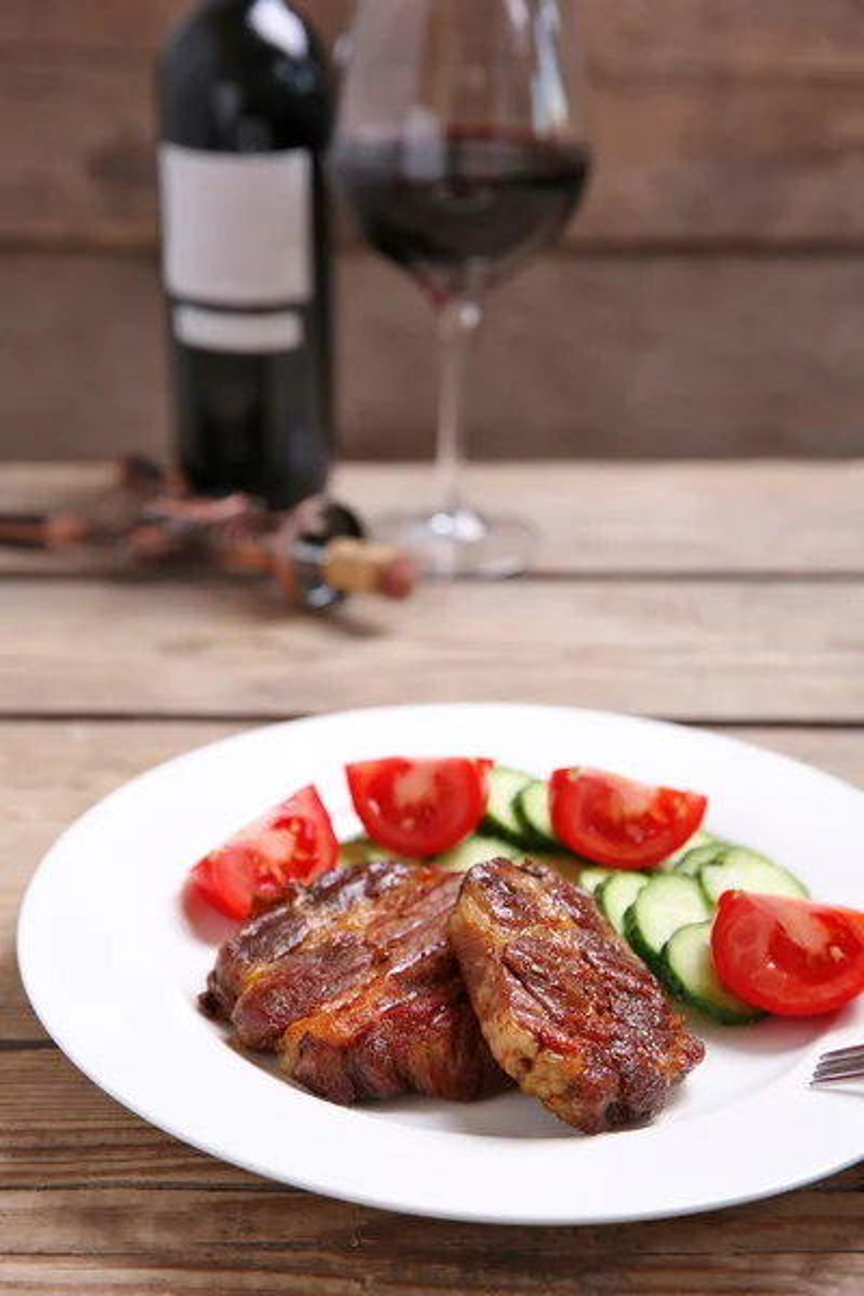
| extra camera distance the wine cork near 368,569 compared to the roasted venison steak near 357,988 (cm) | 34.2 |
| measured depth of the glass stem near 454,396 (cm) | 123.7 |
| nearer item, the cucumber slice near 748,875 vs the red wine in glass near 461,201 | cucumber slice |
| depth reading for the red tomato slice near 621,817 (cm) | 89.4 |
| pixel 59,912 camera depth (cm) | 83.5 |
